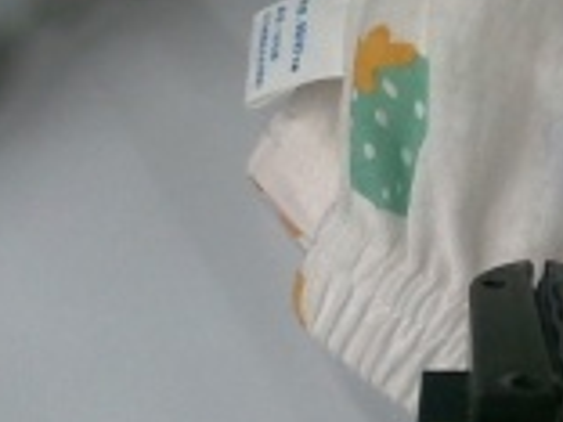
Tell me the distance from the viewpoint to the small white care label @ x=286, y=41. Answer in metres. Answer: Roughly 0.159 m.
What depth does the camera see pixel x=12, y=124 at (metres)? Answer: Roughly 0.261 m.
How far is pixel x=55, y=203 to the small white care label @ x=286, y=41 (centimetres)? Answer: Roughly 10.0 cm.
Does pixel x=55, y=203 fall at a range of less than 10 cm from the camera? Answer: No.
